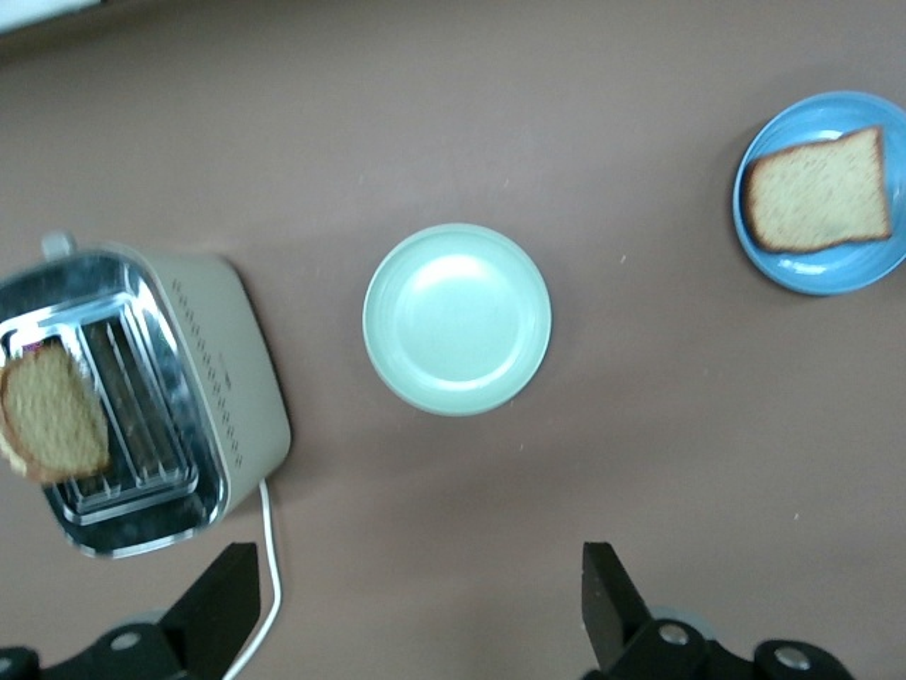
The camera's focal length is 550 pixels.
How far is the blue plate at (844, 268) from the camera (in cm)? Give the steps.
True span ~ 19.9 cm
Opposite edges: (818, 95), (818, 293)
Span in pixels = 293 - 95 = 198 px
Distance = focal length * true span / span in pixels = 550 * 19.9 / 198 = 55.3 cm
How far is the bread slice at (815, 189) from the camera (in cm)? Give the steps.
True span ~ 10.4 cm
Opposite edges: (808, 145), (826, 247)
Span in pixels = sqrt((826 - 808)**2 + (247 - 145)**2) = 104 px
Distance = focal length * true span / span in pixels = 550 * 10.4 / 104 = 55.0 cm
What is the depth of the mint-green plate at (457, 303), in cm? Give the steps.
True span ~ 20.2 cm
Opposite edges: (456, 224), (456, 414)
Span in pixels = 414 - 224 = 190 px
Distance = focal length * true span / span in pixels = 550 * 20.2 / 190 = 58.5 cm
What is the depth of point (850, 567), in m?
0.616
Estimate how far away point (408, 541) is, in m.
0.633
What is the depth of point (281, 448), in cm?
58.2
